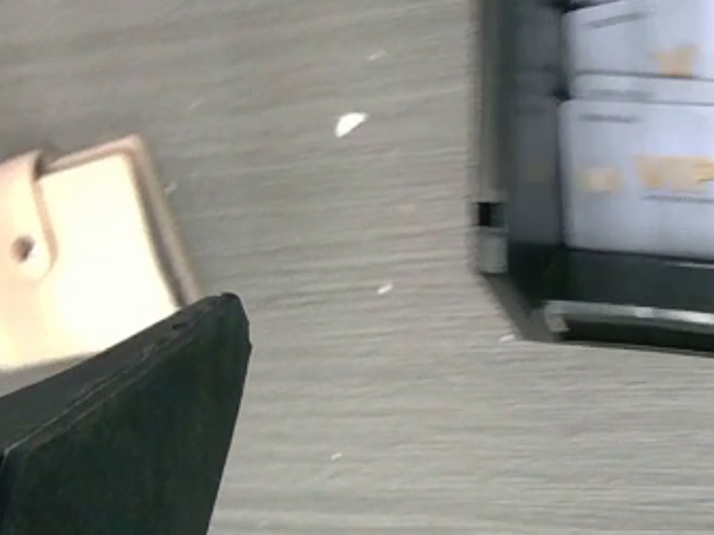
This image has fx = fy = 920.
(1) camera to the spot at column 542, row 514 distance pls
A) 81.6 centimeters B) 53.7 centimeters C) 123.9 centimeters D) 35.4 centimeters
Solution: D) 35.4 centimeters
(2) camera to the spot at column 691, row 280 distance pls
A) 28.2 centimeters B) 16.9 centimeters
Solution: A) 28.2 centimeters
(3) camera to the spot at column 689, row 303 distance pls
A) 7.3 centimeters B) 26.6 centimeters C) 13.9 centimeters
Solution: B) 26.6 centimeters
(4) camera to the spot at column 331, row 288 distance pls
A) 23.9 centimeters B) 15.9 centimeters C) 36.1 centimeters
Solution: C) 36.1 centimeters
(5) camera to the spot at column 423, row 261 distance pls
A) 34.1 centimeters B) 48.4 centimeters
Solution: A) 34.1 centimeters
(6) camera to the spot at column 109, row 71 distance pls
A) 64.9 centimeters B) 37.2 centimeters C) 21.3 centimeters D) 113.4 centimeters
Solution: B) 37.2 centimeters
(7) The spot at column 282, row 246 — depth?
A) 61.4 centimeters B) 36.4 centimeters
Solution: B) 36.4 centimeters
